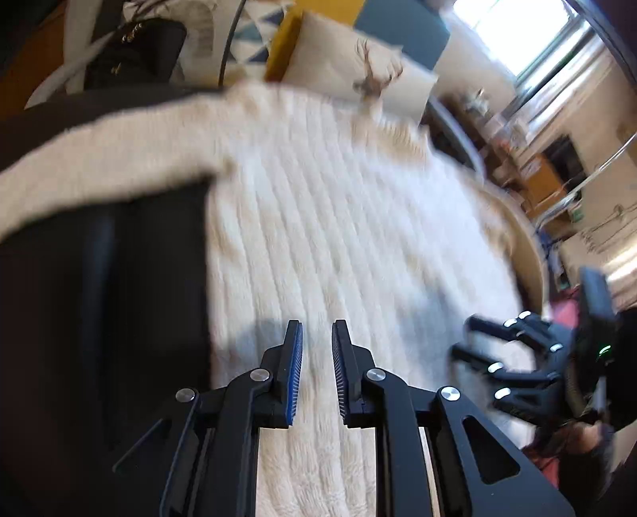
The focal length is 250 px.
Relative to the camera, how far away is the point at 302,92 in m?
0.251

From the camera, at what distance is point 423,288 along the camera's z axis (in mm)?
207

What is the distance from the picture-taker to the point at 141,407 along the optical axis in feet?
0.305

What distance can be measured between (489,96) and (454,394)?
1.691 meters

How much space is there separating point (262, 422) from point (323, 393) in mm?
76

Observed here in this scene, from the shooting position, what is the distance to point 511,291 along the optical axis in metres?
0.301

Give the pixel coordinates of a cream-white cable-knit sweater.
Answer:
[339,239]

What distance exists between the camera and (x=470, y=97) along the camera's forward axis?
33.52 inches

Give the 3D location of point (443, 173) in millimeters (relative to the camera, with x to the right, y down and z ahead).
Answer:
(210, -152, 341)

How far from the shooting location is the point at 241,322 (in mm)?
133

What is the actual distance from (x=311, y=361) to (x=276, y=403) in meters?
0.071

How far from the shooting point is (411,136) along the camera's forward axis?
28.9cm

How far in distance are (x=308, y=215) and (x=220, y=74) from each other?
0.607 meters

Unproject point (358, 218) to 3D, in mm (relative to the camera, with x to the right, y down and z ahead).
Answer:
(38, -42, 209)

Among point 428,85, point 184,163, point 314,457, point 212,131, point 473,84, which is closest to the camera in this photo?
point 314,457

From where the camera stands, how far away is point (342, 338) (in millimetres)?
104

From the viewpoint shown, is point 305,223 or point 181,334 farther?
point 305,223

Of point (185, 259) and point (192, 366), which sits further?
point (185, 259)
